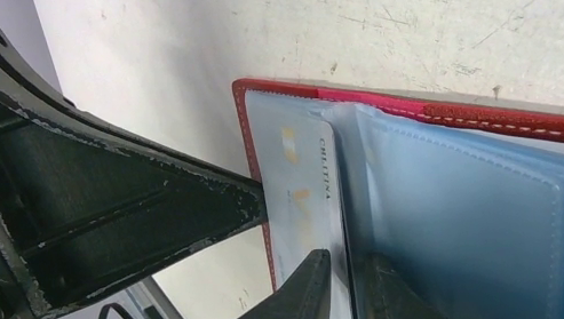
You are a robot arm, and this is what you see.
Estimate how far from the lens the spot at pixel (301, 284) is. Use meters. The camera is 0.111m from the spot at pixel (301, 284).
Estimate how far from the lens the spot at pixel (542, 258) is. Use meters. The camera is 0.089m from the spot at pixel (542, 258).
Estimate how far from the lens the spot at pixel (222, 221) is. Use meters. The camera is 0.186m from the spot at pixel (222, 221).
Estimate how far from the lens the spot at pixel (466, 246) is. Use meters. The camera is 0.107m from the spot at pixel (466, 246).
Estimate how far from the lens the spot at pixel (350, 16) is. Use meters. The camera is 0.130m from the spot at pixel (350, 16).
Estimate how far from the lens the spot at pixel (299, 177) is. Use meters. The camera is 0.160m from the spot at pixel (299, 177).
